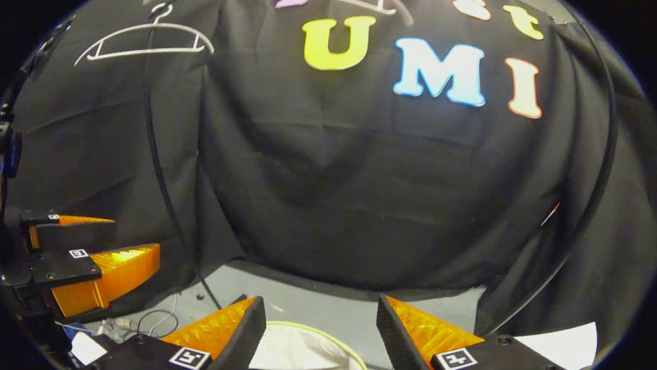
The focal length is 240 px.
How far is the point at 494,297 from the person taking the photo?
2.615 feet

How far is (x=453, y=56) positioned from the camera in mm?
644

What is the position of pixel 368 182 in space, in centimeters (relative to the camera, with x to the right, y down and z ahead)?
(15.3, -1.1, 88.2)

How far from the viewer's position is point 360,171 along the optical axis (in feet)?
2.878

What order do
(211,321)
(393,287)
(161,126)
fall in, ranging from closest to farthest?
(211,321) → (161,126) → (393,287)

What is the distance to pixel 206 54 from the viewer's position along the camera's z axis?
86.8 centimetres

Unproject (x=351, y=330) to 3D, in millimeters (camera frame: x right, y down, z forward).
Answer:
(108, 726, 838)

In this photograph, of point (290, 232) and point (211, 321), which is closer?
point (211, 321)

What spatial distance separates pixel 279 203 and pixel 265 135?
0.331 m

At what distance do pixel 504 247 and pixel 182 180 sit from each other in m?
1.566

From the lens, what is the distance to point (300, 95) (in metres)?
0.856

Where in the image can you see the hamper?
[358, 366]

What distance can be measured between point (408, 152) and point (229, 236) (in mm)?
938

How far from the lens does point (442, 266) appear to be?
0.934 m

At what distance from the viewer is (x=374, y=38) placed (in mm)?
716

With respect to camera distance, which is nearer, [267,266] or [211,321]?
[211,321]

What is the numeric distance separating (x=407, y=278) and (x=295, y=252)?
565 millimetres

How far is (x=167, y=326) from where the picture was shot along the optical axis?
672mm
